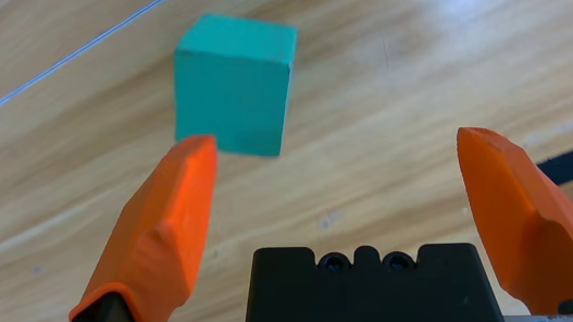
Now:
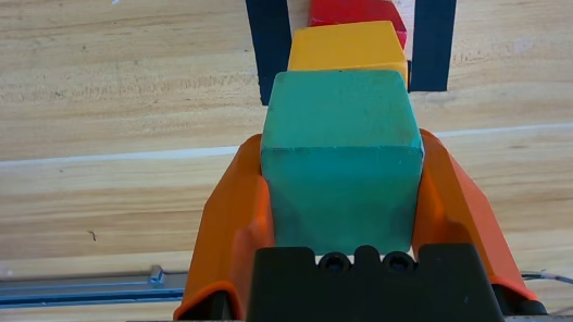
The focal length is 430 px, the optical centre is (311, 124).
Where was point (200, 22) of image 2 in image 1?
hidden
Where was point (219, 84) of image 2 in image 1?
hidden
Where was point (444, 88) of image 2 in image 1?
out of view
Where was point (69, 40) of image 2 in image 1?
hidden
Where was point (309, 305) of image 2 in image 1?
on the gripper
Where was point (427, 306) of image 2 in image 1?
on the gripper
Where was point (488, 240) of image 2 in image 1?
on the gripper
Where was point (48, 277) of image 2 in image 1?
out of view
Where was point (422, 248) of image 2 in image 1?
on the gripper
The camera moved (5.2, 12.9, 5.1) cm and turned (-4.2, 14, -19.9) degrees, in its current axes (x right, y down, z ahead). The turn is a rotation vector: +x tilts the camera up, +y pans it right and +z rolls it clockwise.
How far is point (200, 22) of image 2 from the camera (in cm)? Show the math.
Match in image 1: hidden, so can't triangulate
Estimated depth ~ 21.3 cm
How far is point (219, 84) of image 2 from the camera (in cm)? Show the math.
Match in image 1: hidden, so can't triangulate
Estimated depth ~ 23.3 cm
